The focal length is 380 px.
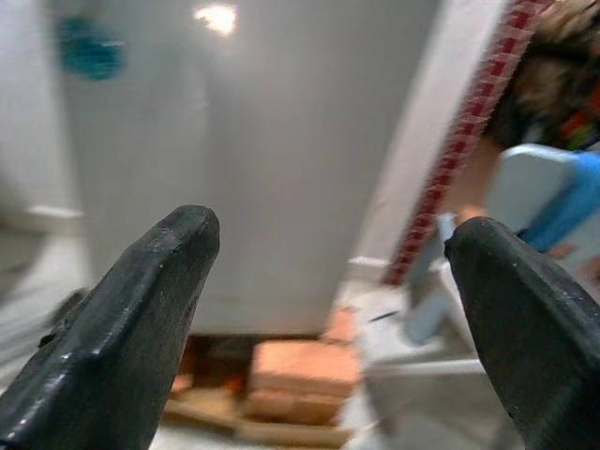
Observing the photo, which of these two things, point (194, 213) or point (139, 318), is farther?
point (194, 213)

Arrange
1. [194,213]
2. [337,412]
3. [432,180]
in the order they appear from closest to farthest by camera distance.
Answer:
1. [194,213]
2. [337,412]
3. [432,180]

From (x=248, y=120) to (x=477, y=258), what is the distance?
18.18 inches

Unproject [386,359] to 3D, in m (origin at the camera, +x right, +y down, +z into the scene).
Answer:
(0.234, 0.382, 1.041)

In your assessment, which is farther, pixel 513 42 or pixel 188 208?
pixel 513 42

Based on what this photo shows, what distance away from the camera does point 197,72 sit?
46.8 centimetres

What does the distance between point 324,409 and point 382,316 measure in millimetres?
421

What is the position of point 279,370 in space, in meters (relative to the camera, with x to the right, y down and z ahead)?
(-0.044, 0.307, 0.775)

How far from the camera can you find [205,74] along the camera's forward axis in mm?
471

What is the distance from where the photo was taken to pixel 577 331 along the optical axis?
0.061 m

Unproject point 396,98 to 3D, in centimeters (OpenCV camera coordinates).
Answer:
(13.2, -16.9, 53.0)

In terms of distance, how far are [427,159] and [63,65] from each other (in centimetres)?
87.2

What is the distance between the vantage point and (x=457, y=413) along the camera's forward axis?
942 mm

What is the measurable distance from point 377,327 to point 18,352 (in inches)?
35.97

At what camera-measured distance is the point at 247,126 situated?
1.699ft

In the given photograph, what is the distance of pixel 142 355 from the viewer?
0.064 m

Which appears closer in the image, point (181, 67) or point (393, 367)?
point (181, 67)

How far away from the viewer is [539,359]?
0.068 m

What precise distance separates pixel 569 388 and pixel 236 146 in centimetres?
50.6

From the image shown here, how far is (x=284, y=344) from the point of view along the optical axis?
0.819 meters

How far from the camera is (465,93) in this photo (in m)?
0.933

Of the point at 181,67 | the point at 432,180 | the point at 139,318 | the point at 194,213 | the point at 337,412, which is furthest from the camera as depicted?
the point at 432,180

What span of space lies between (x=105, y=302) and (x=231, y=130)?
0.480 m
